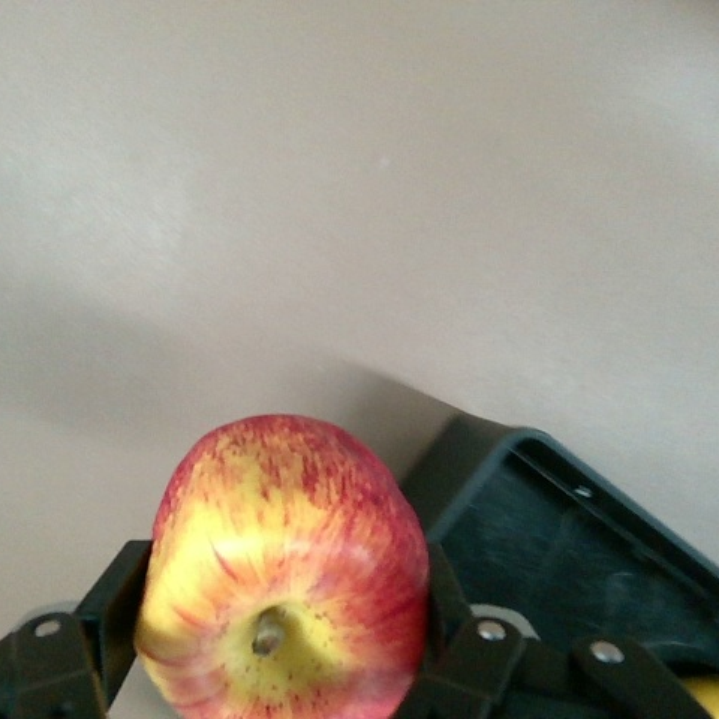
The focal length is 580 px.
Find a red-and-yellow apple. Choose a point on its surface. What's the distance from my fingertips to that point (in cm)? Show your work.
Where the fingertips would meet: pixel (282, 585), depth ≈ 16.4 cm
Red-and-yellow apple: pixel (286, 602), depth ≈ 11.9 cm
Forward = object depth - fingertip depth = 11.9 - 16.4 = -4.5 cm
Right of the fingertips ≈ 0.4 cm
Down from the fingertips ≈ -1.4 cm
Straight-line distance = sqrt(forward^2 + right^2 + down^2) = sqrt((-4.5)^2 + 0.4^2 + (-1.4)^2) = 4.7 cm
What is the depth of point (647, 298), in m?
0.343
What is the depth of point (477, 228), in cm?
33.6
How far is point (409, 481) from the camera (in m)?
0.343
